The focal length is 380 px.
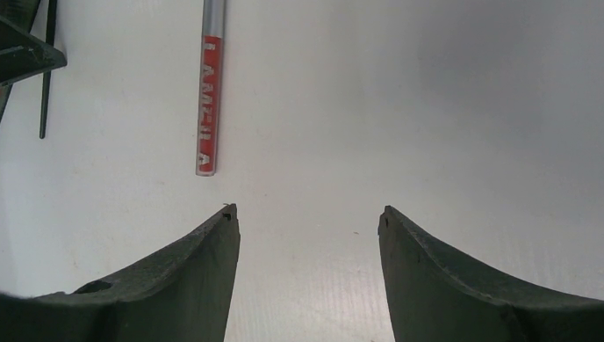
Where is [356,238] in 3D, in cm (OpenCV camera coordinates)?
(3.2, 3.9, 21.8)

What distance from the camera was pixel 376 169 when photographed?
0.21 metres

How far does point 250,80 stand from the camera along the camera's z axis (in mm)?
247

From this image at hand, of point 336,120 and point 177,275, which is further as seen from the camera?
point 336,120

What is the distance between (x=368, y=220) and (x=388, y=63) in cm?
8.6

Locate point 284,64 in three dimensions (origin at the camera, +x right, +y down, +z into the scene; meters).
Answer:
(-0.011, -0.065, 0.233)

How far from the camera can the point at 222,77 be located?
0.849 feet

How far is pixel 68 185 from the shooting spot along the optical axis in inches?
14.61

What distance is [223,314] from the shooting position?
122 millimetres

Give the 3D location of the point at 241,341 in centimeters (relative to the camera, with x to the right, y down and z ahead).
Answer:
(-4.3, 12.2, 27.2)

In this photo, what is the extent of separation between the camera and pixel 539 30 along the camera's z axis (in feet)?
0.53

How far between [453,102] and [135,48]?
0.25 meters

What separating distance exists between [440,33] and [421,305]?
0.14 m

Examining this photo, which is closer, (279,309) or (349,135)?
(349,135)

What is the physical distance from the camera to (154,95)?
0.30 m

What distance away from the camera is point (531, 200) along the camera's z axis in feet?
0.56

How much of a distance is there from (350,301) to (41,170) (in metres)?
0.35

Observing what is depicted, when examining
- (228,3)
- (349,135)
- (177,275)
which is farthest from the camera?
(228,3)

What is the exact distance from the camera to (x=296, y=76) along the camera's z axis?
22.9 centimetres

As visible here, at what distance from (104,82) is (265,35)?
17.2 cm

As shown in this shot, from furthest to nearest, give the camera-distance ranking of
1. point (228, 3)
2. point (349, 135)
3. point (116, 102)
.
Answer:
point (116, 102)
point (228, 3)
point (349, 135)

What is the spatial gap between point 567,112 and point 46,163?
1.438ft

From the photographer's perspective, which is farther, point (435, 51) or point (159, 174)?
point (159, 174)
